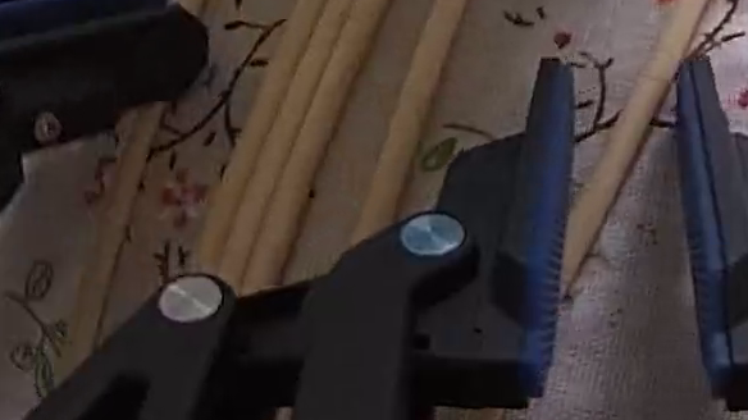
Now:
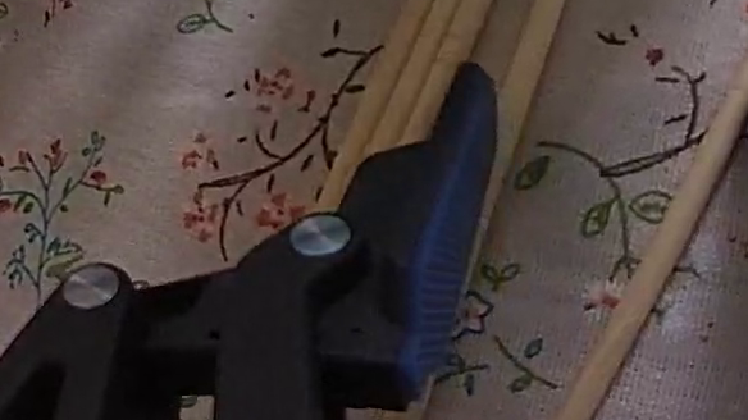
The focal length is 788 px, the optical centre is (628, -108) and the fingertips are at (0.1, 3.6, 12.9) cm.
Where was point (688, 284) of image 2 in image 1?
[597, 270]
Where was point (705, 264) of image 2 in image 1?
[613, 251]
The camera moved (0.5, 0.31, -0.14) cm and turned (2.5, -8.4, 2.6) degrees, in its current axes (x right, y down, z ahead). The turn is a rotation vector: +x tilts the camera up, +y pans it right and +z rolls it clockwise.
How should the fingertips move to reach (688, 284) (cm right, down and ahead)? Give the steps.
In image 1: (597, 270)
Lens distortion: too large to triangulate
Depth by eye ≈ 11.0 cm
Right of the camera ≈ 0.9 cm
Down from the camera ≈ 6.0 cm
From the fingertips = (right, down, depth) - fingertips = (0.9, 6.0, 11.0) - (0.1, 3.6, 12.9) = (0.8, 2.4, -1.9) cm
If I closed now, would that point be between the fingertips? no
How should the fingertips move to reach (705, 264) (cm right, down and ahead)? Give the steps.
In image 1: (613, 251)
Lens distortion: too large to triangulate
Depth by eye ≈ 11.2 cm
Right of the camera ≈ 1.2 cm
Down from the camera ≈ 5.8 cm
From the fingertips = (right, down, depth) - fingertips = (1.2, 5.8, 11.2) - (0.1, 3.6, 12.9) = (1.1, 2.2, -1.7) cm
If I closed now, would that point be between the fingertips? maybe
